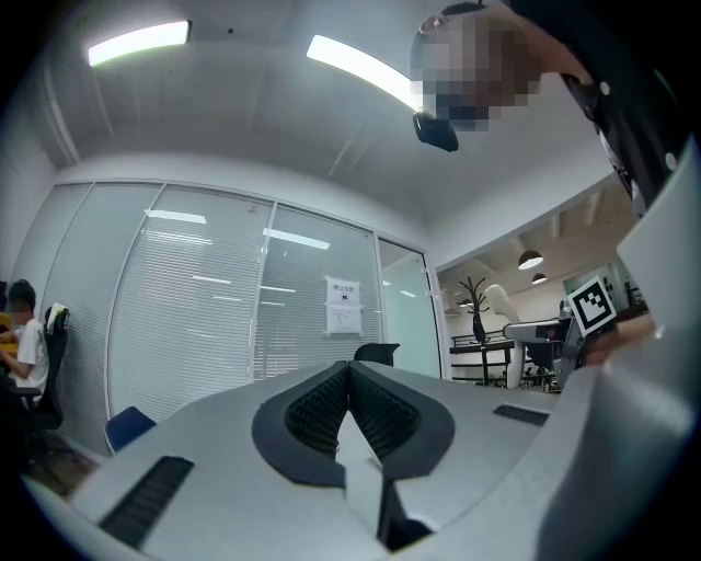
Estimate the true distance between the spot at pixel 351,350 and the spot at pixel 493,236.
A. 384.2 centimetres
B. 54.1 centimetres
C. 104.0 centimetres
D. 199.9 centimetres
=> D
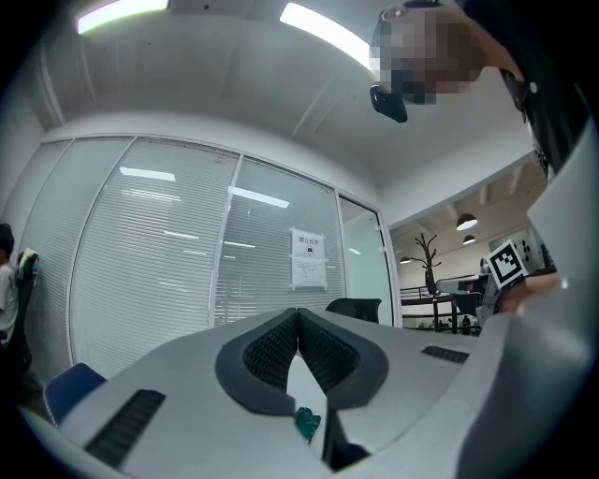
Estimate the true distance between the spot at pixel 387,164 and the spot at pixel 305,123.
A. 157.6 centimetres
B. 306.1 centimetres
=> A
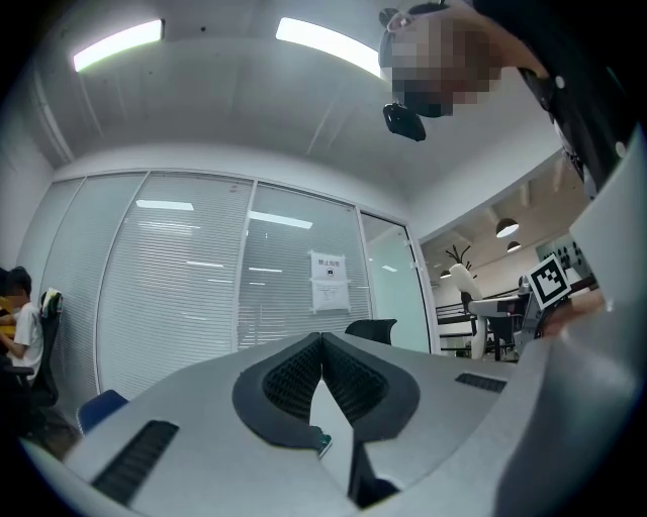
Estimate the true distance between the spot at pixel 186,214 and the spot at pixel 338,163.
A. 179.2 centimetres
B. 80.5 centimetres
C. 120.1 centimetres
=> A
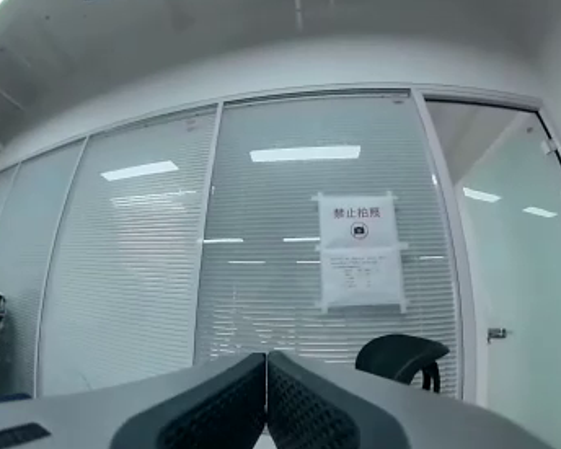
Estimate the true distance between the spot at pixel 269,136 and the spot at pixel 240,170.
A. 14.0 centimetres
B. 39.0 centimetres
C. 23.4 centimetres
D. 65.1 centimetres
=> C
